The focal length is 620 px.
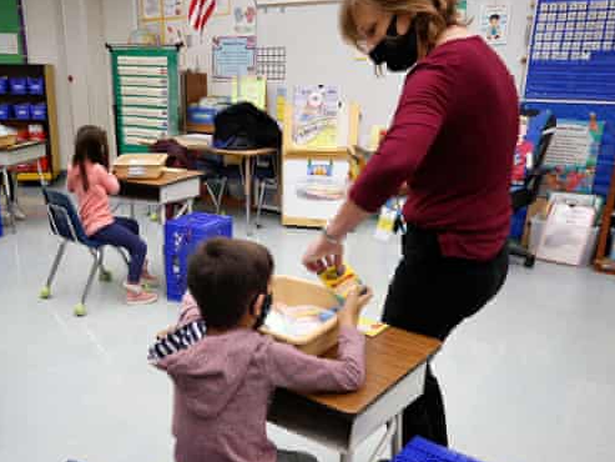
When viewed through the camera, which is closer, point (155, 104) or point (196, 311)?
point (196, 311)

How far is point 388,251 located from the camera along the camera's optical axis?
5.12 meters

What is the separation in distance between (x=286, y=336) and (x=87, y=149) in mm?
2561

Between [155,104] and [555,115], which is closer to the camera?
[555,115]

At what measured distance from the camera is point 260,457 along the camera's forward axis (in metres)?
1.35

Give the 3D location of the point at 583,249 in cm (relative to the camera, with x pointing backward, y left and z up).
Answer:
(-483, -202, -14)

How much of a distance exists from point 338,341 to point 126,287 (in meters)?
2.63

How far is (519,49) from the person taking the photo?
5.31m

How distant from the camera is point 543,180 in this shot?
5.35 m

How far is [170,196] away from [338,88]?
2628 mm

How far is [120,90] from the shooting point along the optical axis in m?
6.66

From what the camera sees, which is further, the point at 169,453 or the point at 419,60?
the point at 169,453

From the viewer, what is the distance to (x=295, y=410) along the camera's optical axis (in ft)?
4.67

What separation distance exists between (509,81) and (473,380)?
182 centimetres

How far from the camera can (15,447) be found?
224 cm

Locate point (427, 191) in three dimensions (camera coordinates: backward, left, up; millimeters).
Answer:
(-1557, -286, 93)

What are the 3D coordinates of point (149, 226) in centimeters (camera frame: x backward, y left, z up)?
(-548, 143, 4)

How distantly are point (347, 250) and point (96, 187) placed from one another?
2.24 meters

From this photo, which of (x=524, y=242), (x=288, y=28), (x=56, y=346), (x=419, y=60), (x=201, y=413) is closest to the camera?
(x=201, y=413)

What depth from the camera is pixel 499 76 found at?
1464mm

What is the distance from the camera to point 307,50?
6164 mm

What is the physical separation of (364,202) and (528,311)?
288 centimetres

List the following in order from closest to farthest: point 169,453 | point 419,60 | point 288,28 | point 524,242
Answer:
point 419,60
point 169,453
point 524,242
point 288,28
